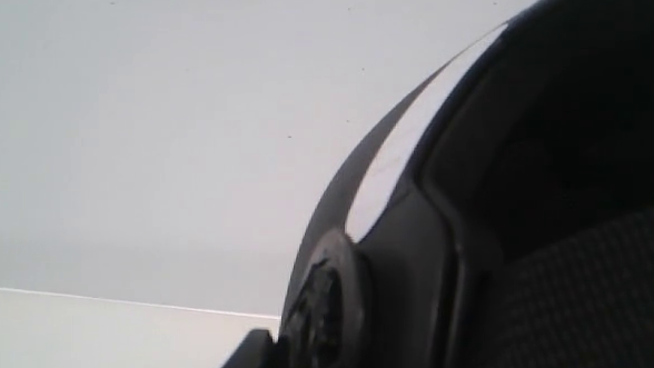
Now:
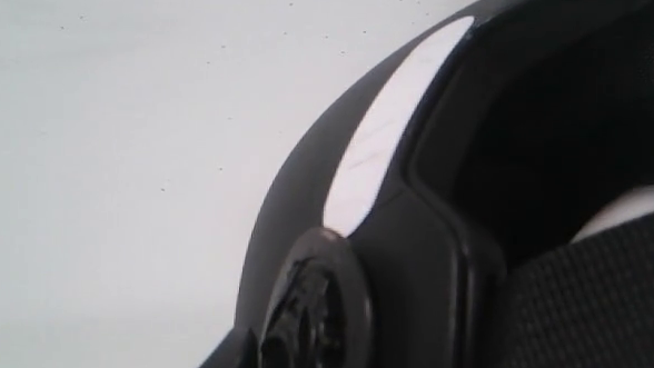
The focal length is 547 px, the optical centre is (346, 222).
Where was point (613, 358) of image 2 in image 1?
on the gripper
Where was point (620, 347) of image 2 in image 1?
on the gripper
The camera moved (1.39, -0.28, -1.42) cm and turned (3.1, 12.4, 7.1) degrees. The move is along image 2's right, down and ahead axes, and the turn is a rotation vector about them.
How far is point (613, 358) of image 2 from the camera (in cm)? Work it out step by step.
In image 1: it moves with the camera, so can't triangulate
Depth by eye ≈ 6.6 cm
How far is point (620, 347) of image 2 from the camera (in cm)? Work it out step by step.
In image 1: it moves with the camera, so can't triangulate
Depth by eye ≈ 6.6 cm
